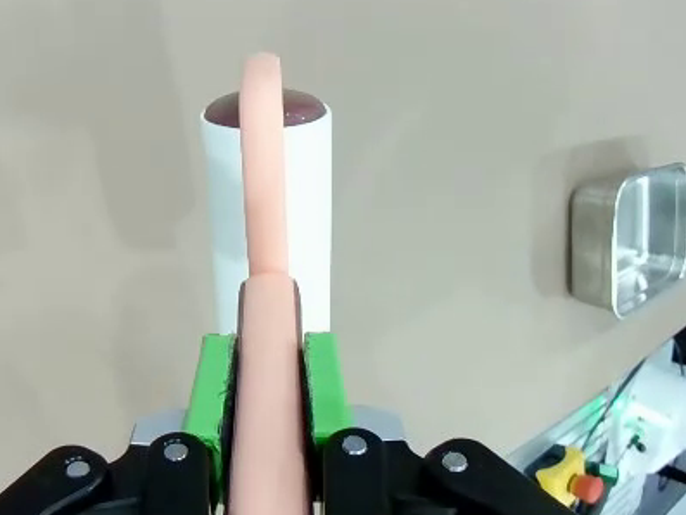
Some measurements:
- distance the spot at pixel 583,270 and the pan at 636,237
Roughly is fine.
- 6 in
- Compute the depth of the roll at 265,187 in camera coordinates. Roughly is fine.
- 7 in
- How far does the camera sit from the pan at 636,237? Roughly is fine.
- 25 in
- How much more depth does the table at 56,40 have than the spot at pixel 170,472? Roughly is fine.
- 7 in
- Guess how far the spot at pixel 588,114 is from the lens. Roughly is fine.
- 22 in
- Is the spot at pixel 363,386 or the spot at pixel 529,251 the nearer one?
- The spot at pixel 363,386
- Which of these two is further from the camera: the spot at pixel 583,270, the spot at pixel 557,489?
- The spot at pixel 557,489
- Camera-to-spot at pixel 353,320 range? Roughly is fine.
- 16 in
